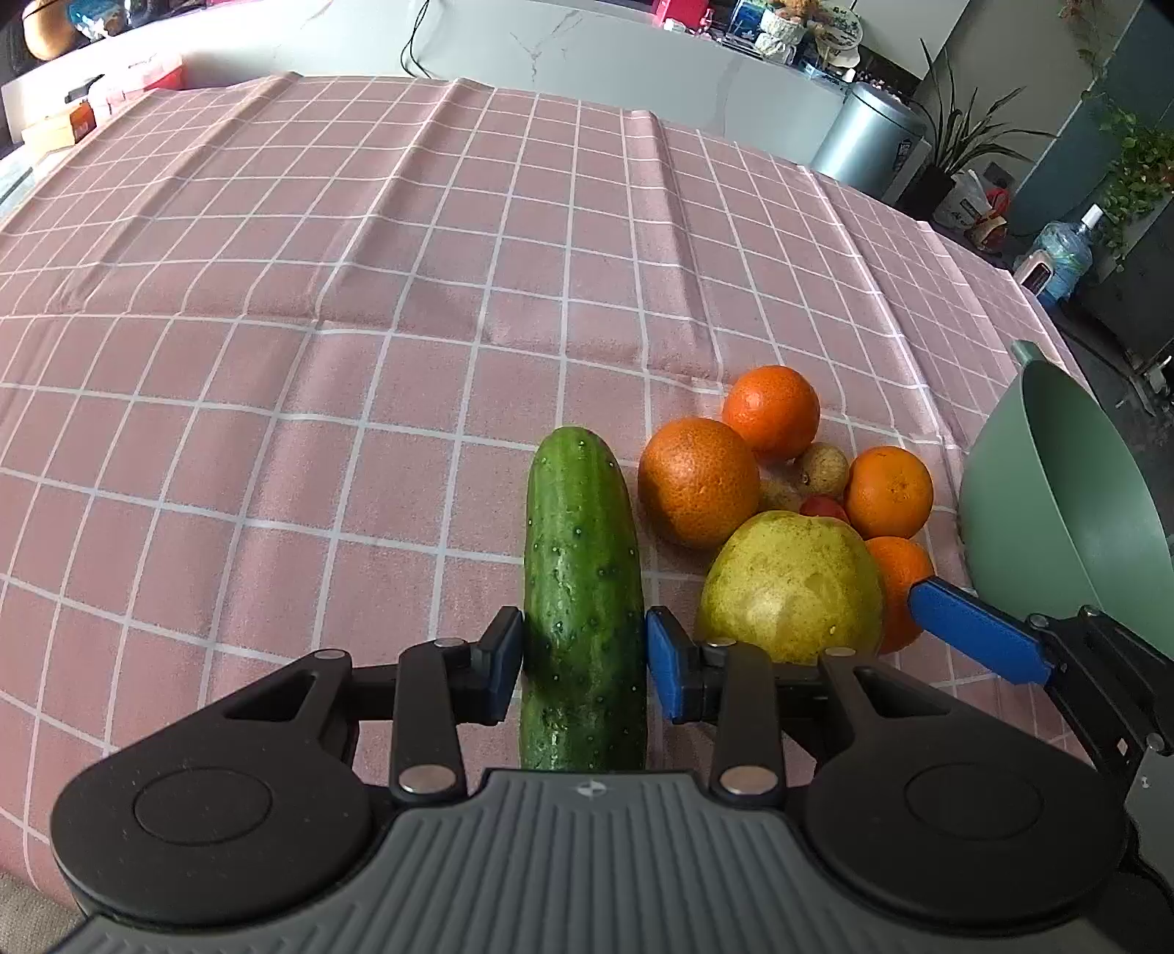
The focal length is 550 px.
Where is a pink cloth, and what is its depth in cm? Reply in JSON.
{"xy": [299, 326], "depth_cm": 21.4}
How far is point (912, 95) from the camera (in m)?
1.35
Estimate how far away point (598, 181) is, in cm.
33.0
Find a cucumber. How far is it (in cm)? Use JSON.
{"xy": [585, 601], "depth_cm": 14.1}
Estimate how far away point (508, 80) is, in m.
1.23
